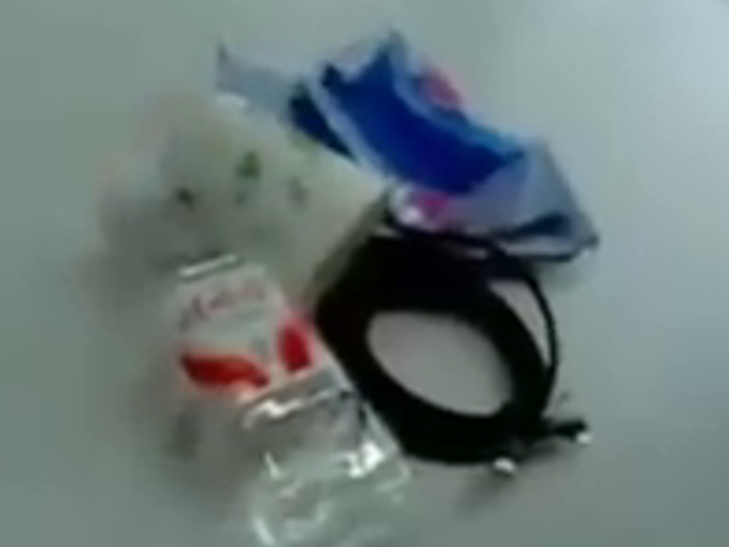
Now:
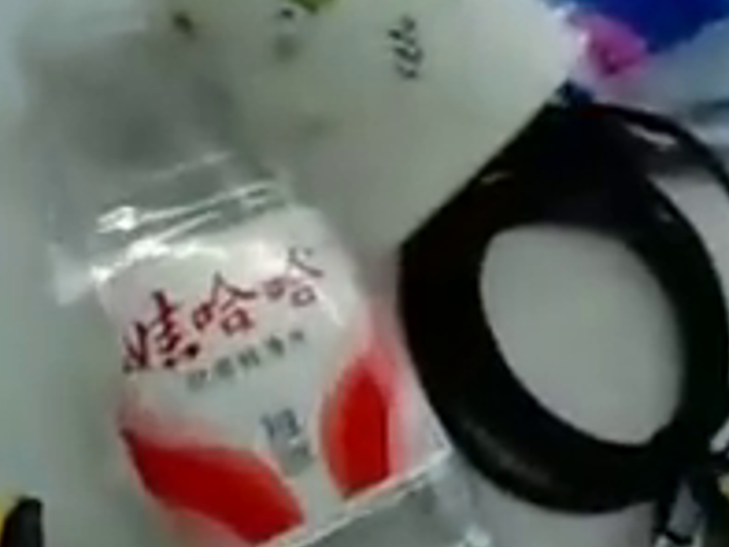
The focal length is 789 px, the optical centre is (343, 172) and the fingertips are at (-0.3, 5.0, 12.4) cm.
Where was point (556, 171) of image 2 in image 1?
[406, 281]
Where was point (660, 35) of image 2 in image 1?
[462, 190]
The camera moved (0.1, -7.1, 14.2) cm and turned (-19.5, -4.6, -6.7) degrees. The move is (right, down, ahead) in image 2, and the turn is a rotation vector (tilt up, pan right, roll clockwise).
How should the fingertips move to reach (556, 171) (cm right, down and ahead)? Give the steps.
Same point in image 1: (406, 281)
Lens distortion: small
Without the rotation = (406, 281) rotated by (19.5, 4.6, 6.7) degrees = (474, 20)
Shift in y = 20 - 171 = -151 px
Pixels from centre = 20 - 172 = -152 px
Depth = (focal length * move down - pixels from centre * move ahead) / shift = (789 * (-7.1) - (-152) * 14.2) / (-151) = (-5601.9 - (-2158.4)) / (-151) = -3443.5 / (-151) = 22.8 cm
Right of the camera = (x - centre x) * depth / focal length = (556 - 343) * 22.8 / 789 = 6.2 cm
Down from the camera = (y - centre y) * depth / focal length = (171 - 172) * 22.8 / 789 = 0.0 cm
Offset = (right, down, depth) - fingertips = (6.2, 0.0, 22.8) - (-0.3, 5.0, 12.4) = (6.5, -5.0, 10.4) cm
If I closed now, would that point be between the fingertips? no
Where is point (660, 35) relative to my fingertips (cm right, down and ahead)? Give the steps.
Same point in image 1: (462, 190)
Lens distortion: too large to triangulate
Depth ≈ 23.0 cm
Right of the camera ≈ 9.9 cm
Down from the camera ≈ -4.3 cm
Offset = (right, down, depth) - fingertips = (9.9, -4.3, 23.0) - (-0.3, 5.0, 12.4) = (10.2, -9.3, 10.6) cm
If I closed now, would that point be between the fingertips? no
